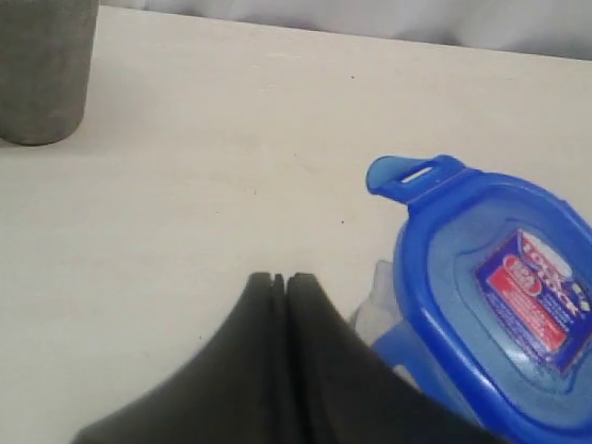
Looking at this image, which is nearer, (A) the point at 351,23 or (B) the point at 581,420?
(B) the point at 581,420

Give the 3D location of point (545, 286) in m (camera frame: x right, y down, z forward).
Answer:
(0.073, 0.019, 0.157)

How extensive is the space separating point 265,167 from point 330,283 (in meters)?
0.099

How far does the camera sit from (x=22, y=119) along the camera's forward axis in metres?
0.307

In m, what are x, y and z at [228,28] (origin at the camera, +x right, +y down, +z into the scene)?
(-0.059, -0.170, 0.454)

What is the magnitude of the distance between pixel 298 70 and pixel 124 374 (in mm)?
288

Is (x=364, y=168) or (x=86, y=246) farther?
(x=364, y=168)

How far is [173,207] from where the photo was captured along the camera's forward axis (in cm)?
34.0

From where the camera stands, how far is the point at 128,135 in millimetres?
360

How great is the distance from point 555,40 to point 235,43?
0.376m

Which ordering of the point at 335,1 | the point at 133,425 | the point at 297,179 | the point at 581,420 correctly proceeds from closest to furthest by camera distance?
the point at 133,425 < the point at 581,420 < the point at 297,179 < the point at 335,1

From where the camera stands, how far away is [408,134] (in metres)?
0.449

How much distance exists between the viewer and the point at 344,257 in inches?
14.16

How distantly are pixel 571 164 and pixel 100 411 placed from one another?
0.445 meters

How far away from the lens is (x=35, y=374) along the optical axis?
0.873 feet

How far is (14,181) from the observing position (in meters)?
0.318

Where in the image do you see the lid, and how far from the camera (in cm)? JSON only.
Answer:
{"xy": [506, 306], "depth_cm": 14.9}

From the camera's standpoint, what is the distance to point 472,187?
6.66 inches
